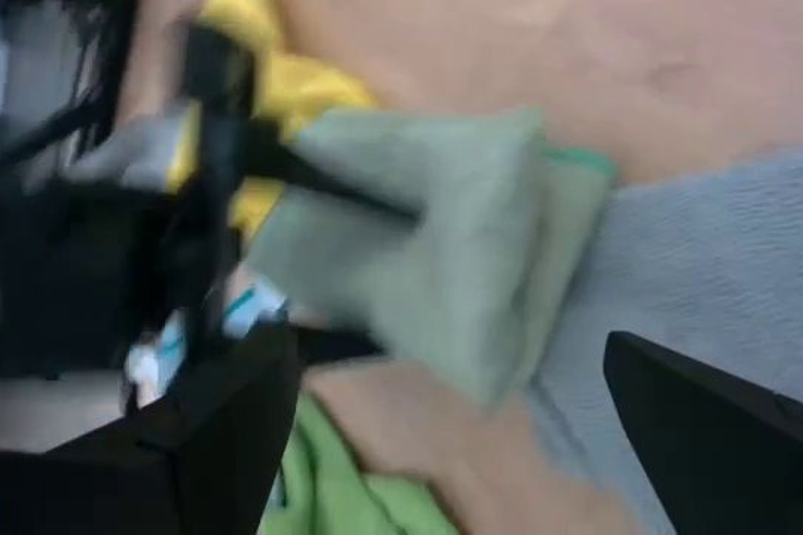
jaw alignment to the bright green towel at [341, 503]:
4.8 cm to the left, 17.1 cm down
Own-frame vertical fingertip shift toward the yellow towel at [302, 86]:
up
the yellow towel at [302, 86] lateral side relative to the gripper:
left
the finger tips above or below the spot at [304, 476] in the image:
above
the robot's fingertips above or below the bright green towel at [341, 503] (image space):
above
